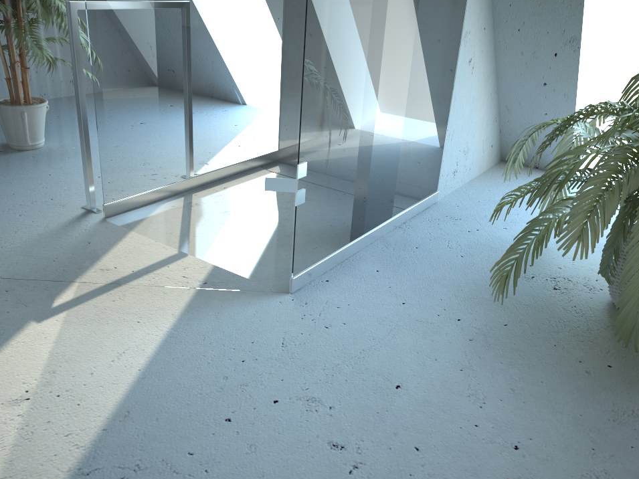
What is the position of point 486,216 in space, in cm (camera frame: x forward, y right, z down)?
(287, 81, -11)

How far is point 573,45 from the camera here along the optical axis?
284 cm

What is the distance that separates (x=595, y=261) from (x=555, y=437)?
119 cm

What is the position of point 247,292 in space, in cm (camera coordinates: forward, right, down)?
(205, -25, 18)

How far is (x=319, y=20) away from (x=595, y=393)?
133cm

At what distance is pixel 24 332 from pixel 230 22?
1.09 meters

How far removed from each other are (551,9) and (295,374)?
2121mm

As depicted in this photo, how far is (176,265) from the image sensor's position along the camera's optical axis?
201 centimetres

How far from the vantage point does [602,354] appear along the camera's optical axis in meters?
1.85

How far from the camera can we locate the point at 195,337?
1.78 meters

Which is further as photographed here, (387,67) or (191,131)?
(387,67)

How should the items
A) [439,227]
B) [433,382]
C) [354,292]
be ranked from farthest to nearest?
[439,227], [354,292], [433,382]

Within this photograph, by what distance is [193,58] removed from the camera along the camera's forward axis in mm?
1734

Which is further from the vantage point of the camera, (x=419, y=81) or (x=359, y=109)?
(x=419, y=81)

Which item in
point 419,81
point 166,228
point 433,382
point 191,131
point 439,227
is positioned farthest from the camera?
point 439,227

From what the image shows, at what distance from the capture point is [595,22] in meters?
2.93

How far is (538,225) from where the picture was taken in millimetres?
1800

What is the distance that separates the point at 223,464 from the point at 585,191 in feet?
4.10

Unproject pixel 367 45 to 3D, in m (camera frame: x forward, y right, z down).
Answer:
(2.02, 0.16, -0.66)

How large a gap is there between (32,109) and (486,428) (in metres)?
1.58

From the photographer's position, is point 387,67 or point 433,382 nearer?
point 433,382

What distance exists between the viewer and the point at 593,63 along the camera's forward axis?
10.5ft

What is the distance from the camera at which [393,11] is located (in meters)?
2.11
